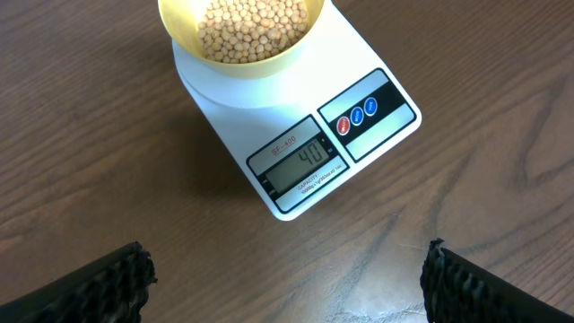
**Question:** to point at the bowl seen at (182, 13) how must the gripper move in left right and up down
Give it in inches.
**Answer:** left: 3.1 in, then up: 3.0 in

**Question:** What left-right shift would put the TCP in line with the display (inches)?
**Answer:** right: 0.7 in

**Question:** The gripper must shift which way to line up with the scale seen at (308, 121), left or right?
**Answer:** right

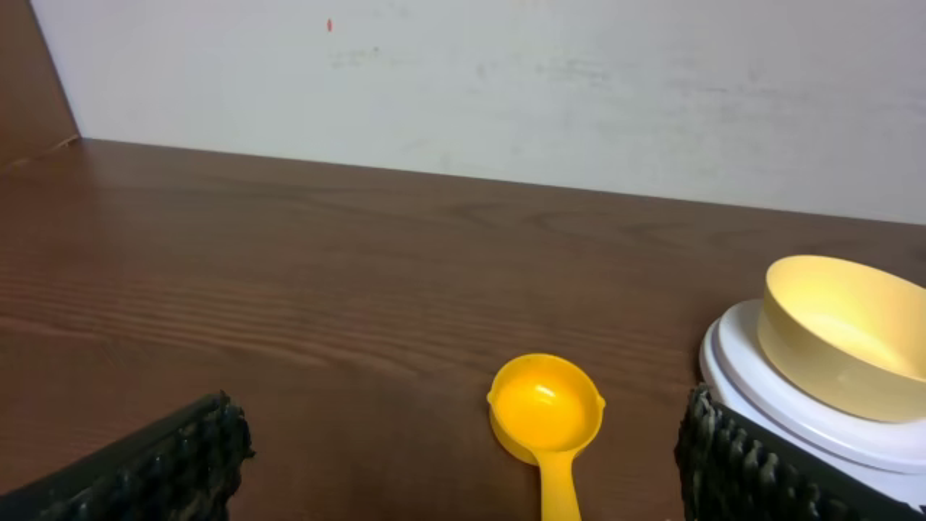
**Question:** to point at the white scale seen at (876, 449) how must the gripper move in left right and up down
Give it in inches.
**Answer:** right: 8.9 in, then down: 5.3 in

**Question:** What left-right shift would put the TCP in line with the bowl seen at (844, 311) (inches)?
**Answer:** right: 10.2 in

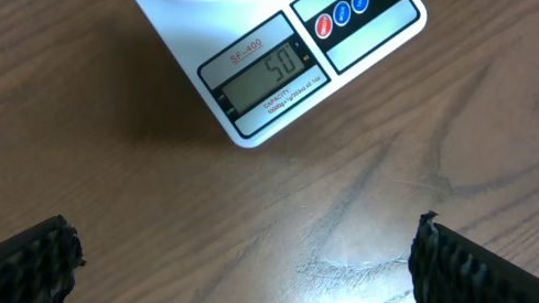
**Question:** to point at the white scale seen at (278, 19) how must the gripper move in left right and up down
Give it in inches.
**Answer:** right: 0.8 in, then up: 1.1 in

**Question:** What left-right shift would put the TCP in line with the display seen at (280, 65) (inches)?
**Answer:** right: 0.8 in

